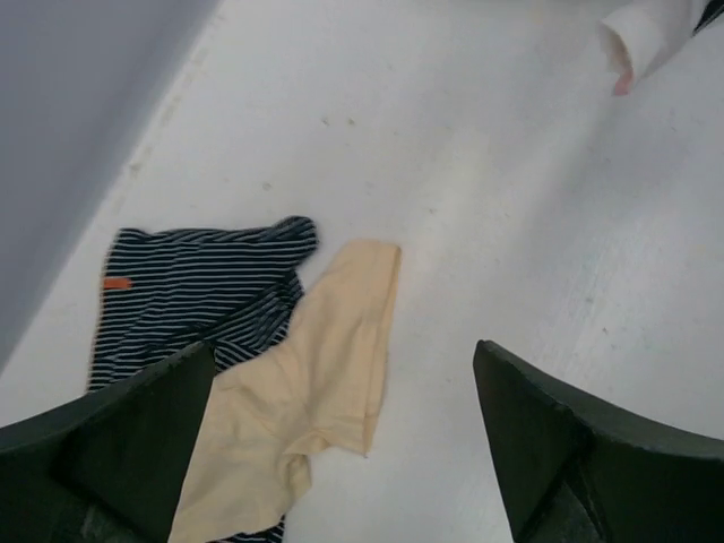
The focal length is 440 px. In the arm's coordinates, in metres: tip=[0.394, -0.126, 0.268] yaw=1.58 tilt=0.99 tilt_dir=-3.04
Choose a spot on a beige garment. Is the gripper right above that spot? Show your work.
Beige garment: pixel (308, 396)
Where the gripper would land: (397, 341)
Gap right in the image ≈ -0.074 m
Gap up in the image ≈ -0.046 m
Image right, in the arm's axes = (cos(yaw), sin(yaw)) = (cos(1.58), sin(1.58)) = (-0.009, 1.000)
Image up, in the arm's axes = (-sin(yaw), cos(yaw)) = (-1.000, -0.009)
Move = gap right × image right + gap up × image up = -0.074 × (-0.009, 1.000) + (-0.046) × (-1.000, -0.009) = (0.047, -0.074) m
Target = tip + move = (0.394, -0.126) + (0.047, -0.074) = (0.441, -0.200) m
Distance to move = √(0.047² + (-0.074)²) = 0.088 m
Lined up (within 0.02 m)? 0.088 ≥ 0.02, so no
